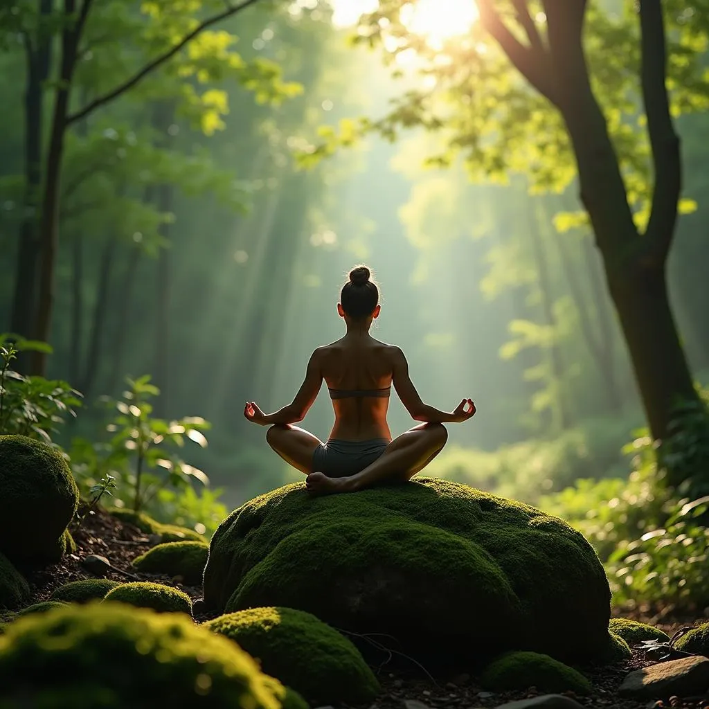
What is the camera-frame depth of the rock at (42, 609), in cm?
433.6
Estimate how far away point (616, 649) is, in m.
4.78
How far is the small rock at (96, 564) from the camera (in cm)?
592.6
